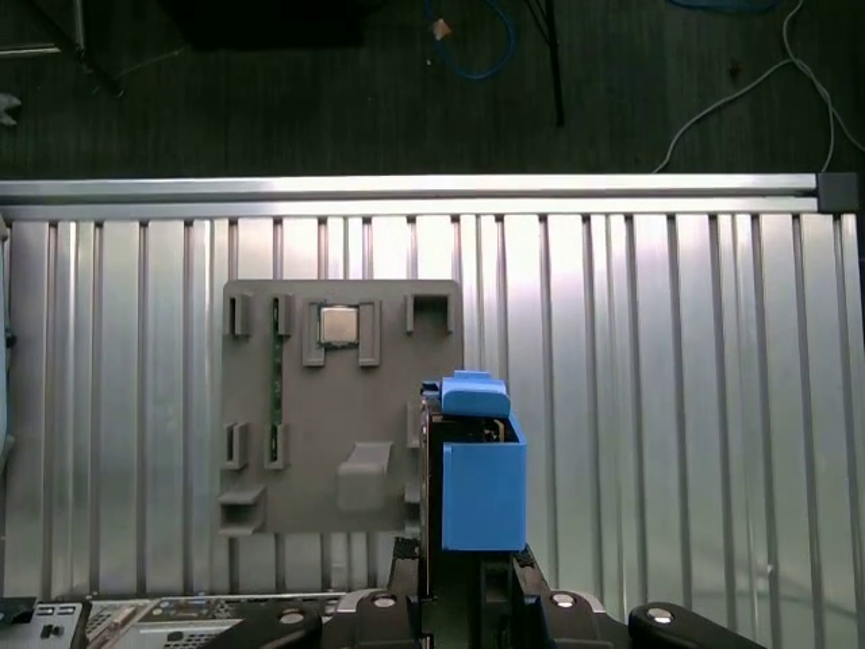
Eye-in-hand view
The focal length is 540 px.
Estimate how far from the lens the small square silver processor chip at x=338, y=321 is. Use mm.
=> 452
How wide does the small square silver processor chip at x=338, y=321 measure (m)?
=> 0.032
